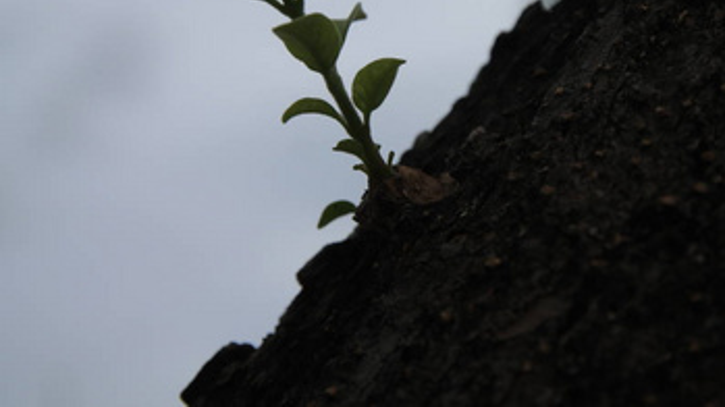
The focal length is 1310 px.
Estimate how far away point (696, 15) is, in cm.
37.3
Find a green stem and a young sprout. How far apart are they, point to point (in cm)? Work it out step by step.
Green stem: at (358, 127), depth ≈ 39.7 cm
Young sprout: at (300, 32), depth ≈ 37.0 cm
Gap in the image plane ≈ 3.1 cm
Depth gap = 39.7 − 37.0 = 2.7 cm
Total distance = √(gap in the image plane² + depth gap²) = √(3.1² + 2.7²) = 4.1 cm
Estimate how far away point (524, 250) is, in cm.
34.5
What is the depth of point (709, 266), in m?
0.318
